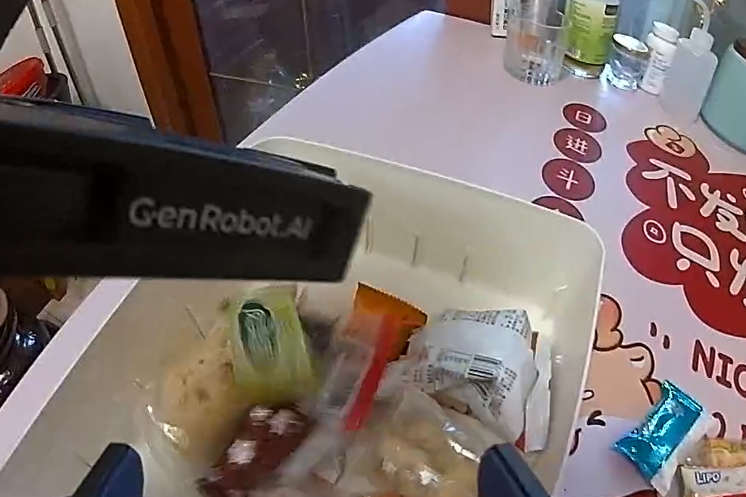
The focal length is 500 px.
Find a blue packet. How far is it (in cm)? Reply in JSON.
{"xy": [674, 427], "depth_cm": 24.3}
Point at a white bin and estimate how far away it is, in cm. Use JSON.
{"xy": [440, 244], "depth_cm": 32.9}
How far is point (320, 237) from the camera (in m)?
0.086
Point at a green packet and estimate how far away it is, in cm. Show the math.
Position in the image: (269, 339)
Endpoints: (232, 352), (308, 339)
Size in pixels = sqrt((308 - 232)^2 + (352 - 339)^2) = 77 px
True size: about 4.3 cm
Distance = focal length * true size / size in pixels = 500 * 4.3 / 77 = 27.9 cm
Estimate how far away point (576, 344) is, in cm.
24.0
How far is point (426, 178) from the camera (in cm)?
29.4
